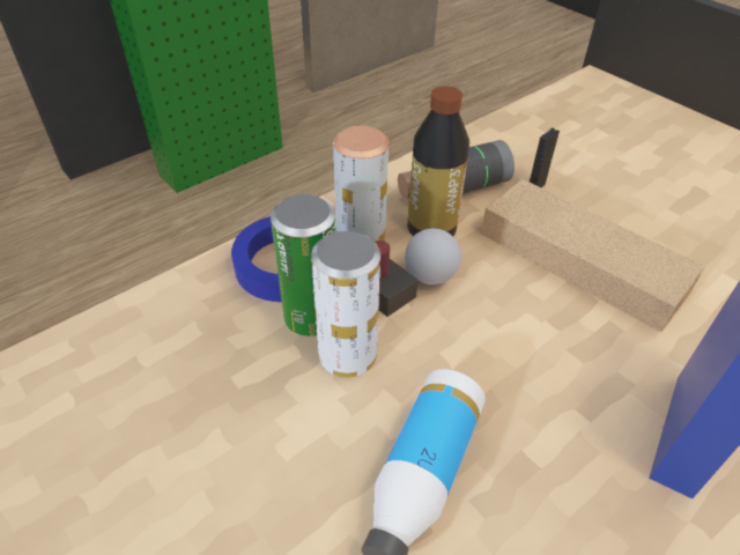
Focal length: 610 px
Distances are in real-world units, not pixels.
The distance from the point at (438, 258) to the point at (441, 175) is 8.6 cm.
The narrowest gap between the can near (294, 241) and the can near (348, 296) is 0.6 cm.
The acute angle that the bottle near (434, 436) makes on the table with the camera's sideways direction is 65°.
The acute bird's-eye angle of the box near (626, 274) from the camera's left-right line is 42°.
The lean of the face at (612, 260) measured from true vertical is 90°.
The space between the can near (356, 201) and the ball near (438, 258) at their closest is 3.4 cm.
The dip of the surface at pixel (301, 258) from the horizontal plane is 90°.
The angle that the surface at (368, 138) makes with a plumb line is 90°.
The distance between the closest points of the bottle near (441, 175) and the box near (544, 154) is 10.9 cm.
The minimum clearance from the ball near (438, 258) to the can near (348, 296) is 8.0 cm.
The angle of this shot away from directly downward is 45°.
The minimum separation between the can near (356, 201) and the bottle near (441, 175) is 3.1 cm.
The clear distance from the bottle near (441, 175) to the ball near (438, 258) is 2.4 cm.
